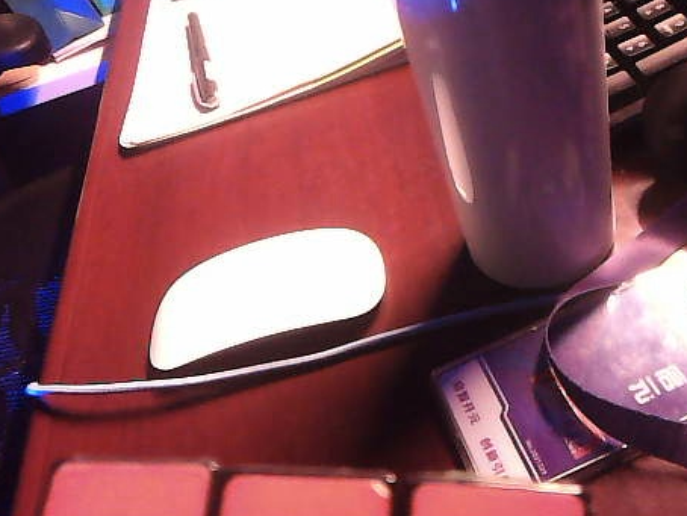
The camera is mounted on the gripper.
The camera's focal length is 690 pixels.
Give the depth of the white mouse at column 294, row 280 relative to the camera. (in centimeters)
Approx. 31.3cm.
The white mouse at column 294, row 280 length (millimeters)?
Approx. 112mm.
